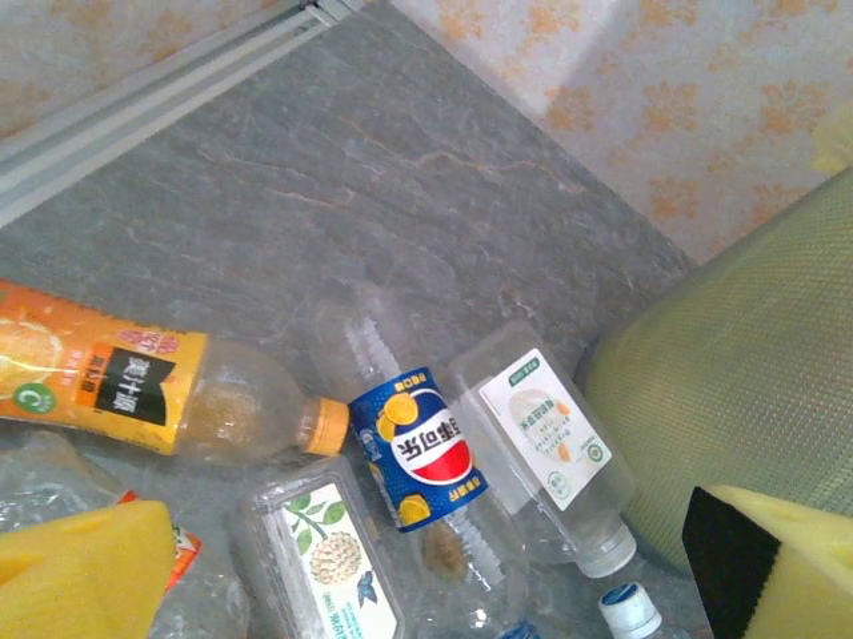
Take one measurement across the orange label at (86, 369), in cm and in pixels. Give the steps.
Actual span ~ 5.3 cm
Edges: (71, 426), (102, 313)
Span in the image = sqrt((102 - 71)**2 + (426 - 313)**2) = 117 px
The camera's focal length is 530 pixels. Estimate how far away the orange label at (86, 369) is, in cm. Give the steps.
Distance = focal length * actual span / span in the image = 530 * 5.3 / 117 = 24.0 cm
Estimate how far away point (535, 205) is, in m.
0.495
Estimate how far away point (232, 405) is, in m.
0.250
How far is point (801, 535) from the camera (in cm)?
6.9
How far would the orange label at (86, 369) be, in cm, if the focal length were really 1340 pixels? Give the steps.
Distance = focal length * actual span / span in the image = 1340 * 5.3 / 117 = 60.7 cm
